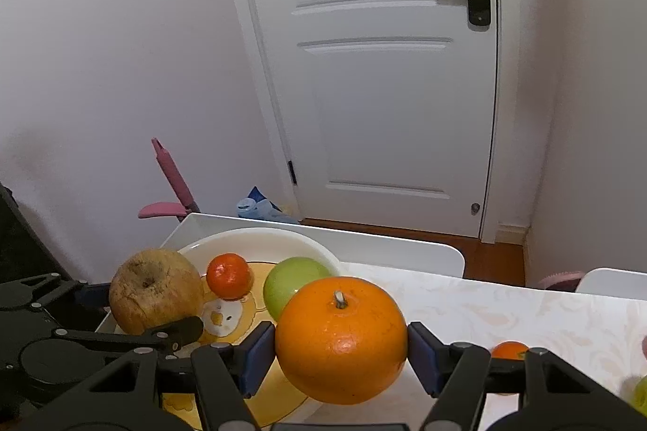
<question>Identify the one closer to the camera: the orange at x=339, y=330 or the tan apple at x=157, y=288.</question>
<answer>the orange</answer>
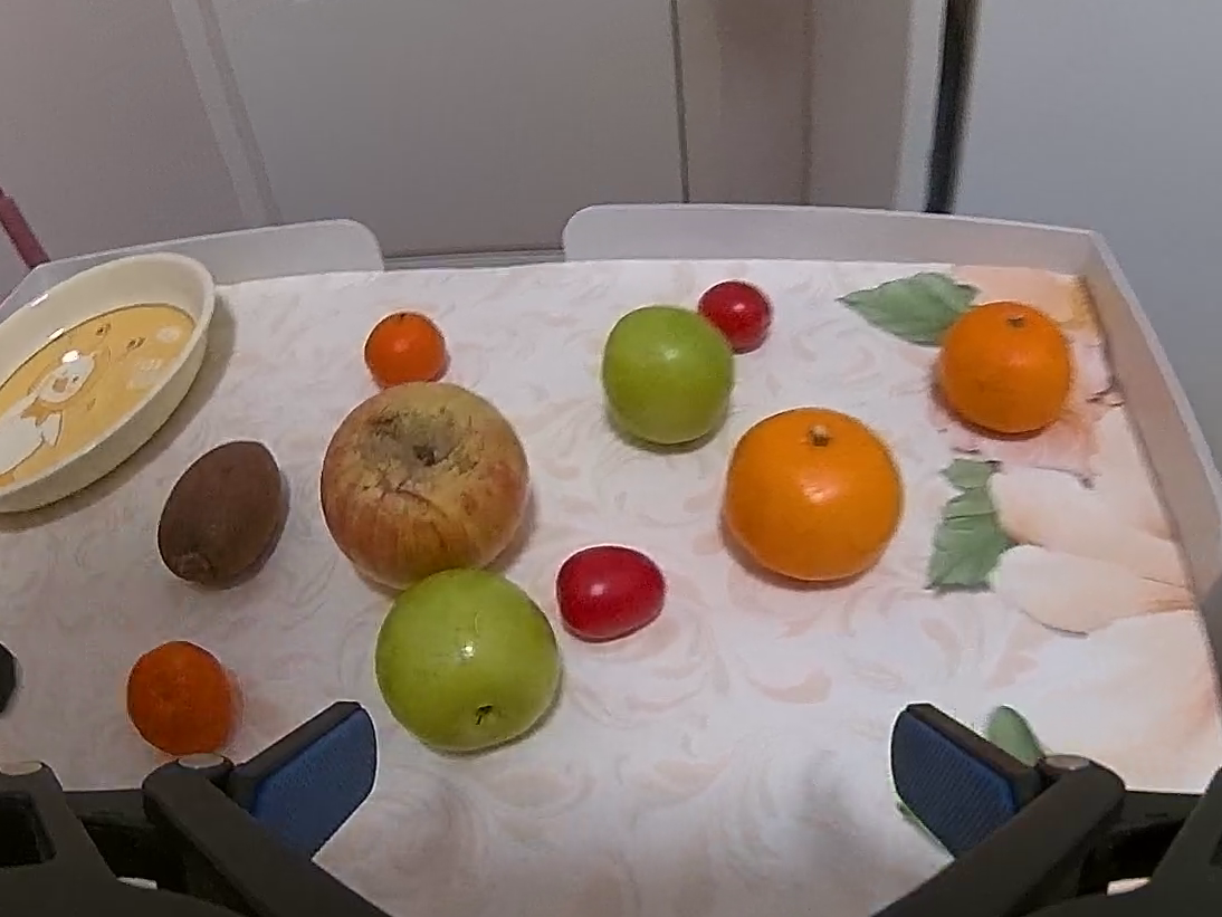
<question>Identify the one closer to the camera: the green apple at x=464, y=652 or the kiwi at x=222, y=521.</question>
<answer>the green apple</answer>
